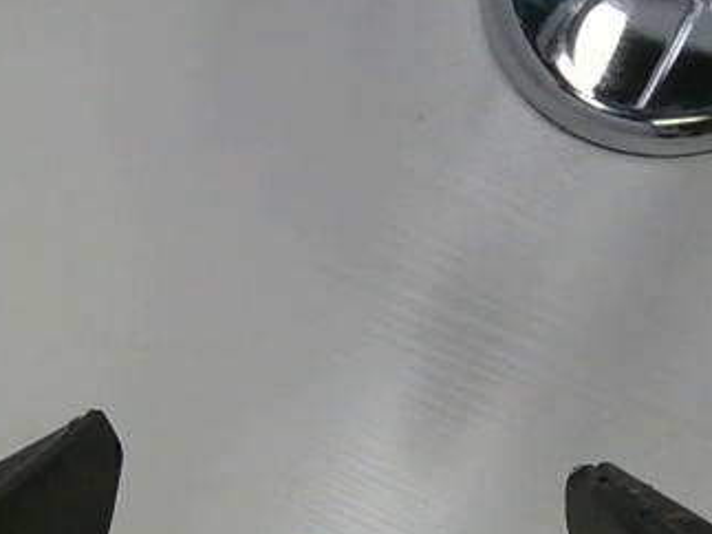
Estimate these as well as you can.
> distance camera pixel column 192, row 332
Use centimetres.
36.8
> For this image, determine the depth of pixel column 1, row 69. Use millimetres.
397
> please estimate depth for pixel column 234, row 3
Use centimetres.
37.9
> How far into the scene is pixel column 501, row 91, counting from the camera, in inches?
14.0
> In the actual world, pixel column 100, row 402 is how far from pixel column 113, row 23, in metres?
0.164
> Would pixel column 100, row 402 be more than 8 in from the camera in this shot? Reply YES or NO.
YES
